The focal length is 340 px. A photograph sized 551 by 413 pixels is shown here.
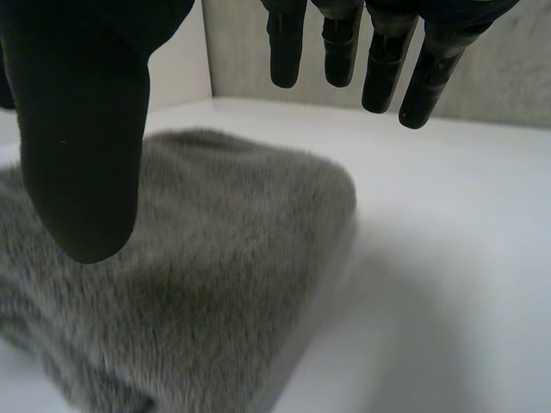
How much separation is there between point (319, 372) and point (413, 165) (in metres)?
0.310

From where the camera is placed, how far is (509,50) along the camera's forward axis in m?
0.512

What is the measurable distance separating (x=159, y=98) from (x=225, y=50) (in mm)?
212

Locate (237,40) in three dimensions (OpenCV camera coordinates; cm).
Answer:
(-8.6, -39.9, 82.3)

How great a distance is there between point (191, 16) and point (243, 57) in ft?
0.507

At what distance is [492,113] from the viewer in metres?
0.556

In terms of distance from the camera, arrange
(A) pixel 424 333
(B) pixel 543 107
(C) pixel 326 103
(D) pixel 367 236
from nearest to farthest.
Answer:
(A) pixel 424 333 < (D) pixel 367 236 < (B) pixel 543 107 < (C) pixel 326 103

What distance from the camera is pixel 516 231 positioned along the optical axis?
278 millimetres

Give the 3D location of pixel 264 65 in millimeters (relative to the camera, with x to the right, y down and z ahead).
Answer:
(-18, -327, 802)

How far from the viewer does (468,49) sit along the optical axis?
543 millimetres

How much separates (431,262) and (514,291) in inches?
2.07

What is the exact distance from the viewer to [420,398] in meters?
0.165

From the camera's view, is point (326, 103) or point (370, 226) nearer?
point (370, 226)

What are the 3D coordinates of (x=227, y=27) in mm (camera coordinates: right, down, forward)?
(-109, -431, 827)

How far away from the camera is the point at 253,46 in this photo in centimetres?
80.0

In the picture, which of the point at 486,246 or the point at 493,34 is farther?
the point at 493,34

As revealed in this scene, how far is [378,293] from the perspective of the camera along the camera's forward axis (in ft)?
0.750

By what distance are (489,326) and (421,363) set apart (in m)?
0.053

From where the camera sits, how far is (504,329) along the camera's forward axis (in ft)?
0.644

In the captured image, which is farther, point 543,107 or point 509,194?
point 543,107

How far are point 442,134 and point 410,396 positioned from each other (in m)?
0.459

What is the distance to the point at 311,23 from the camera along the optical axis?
2.267 feet

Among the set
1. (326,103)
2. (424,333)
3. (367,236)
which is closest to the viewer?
(424,333)
